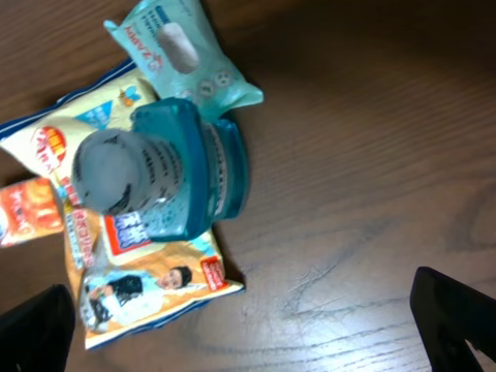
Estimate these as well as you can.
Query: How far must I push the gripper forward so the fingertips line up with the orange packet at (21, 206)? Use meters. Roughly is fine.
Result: Moving straight along its axis, the tool tip reaches the level of the orange packet at (21, 206) after 0.19 m.
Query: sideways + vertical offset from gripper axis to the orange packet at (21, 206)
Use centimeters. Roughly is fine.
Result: The sideways and vertical offset from the gripper's axis to the orange packet at (21, 206) is 19 cm to the left and 7 cm down.
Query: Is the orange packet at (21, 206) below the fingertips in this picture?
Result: No.
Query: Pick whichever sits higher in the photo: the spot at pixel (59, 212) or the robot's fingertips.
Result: In the photo, the spot at pixel (59, 212) appears higher than the robot's fingertips.
